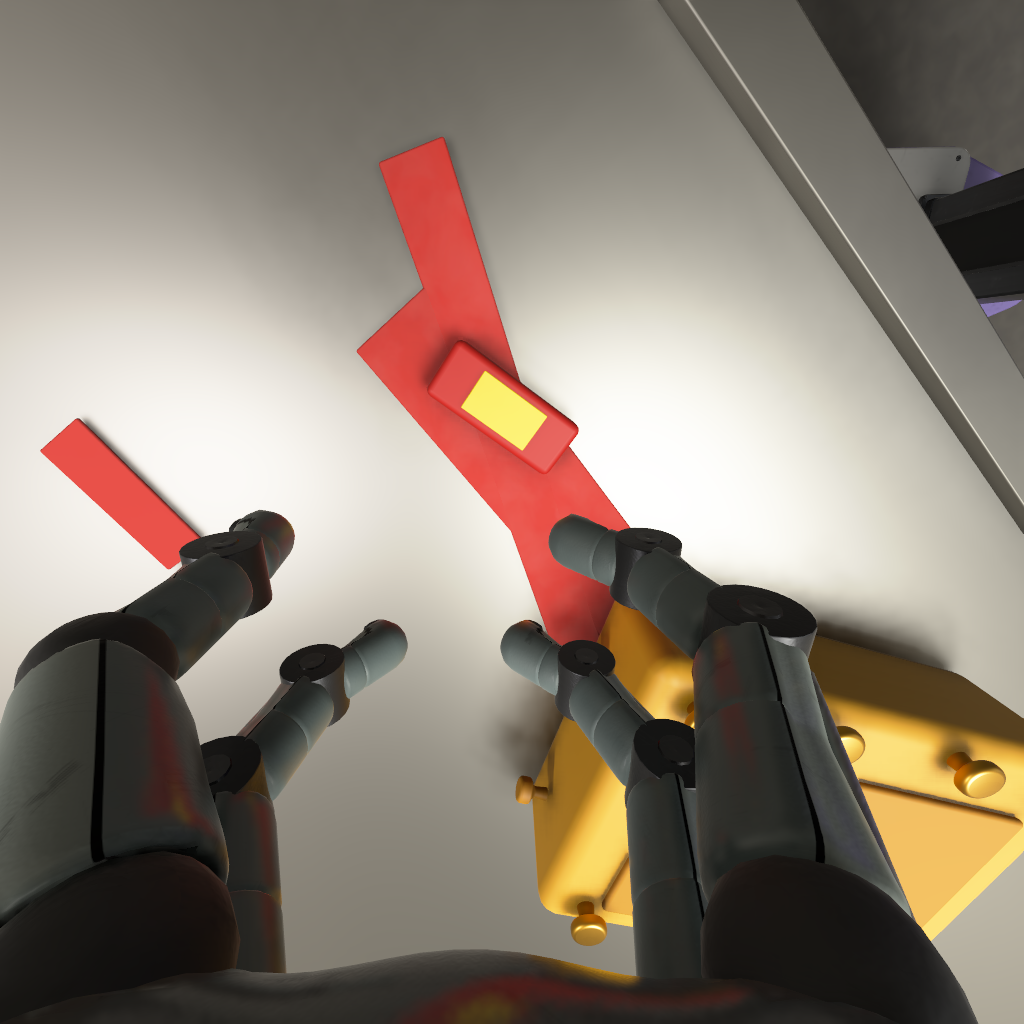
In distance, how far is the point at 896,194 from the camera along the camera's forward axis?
0.305 meters

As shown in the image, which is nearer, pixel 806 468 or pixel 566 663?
pixel 566 663

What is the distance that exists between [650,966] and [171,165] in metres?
0.478

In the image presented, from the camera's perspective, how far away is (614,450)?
384 millimetres

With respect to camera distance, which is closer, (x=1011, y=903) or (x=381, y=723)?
(x=381, y=723)

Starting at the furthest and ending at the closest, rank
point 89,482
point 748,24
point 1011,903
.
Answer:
point 1011,903 > point 89,482 > point 748,24

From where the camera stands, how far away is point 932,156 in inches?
28.71

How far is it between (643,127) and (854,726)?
46.6cm

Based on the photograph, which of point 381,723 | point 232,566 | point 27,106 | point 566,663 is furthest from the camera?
point 381,723

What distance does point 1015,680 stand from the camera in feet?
1.571

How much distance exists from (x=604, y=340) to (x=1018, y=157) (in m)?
1.339

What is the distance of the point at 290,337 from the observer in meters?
0.348

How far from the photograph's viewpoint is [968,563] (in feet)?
1.405

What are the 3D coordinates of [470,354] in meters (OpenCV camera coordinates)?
(-0.031, -0.119, 0.327)

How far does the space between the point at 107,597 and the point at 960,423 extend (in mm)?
798

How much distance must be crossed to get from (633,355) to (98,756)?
377 mm

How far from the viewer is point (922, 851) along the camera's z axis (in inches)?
14.36

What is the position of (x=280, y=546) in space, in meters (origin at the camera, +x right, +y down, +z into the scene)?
(-0.061, 0.009, 0.114)

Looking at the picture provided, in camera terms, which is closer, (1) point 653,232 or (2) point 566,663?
(2) point 566,663

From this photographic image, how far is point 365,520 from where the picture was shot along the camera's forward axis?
15.86 inches

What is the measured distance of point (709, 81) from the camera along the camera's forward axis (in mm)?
298

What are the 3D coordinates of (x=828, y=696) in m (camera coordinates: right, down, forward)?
(0.244, 0.142, 0.333)

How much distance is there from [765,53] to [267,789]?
1.485 feet
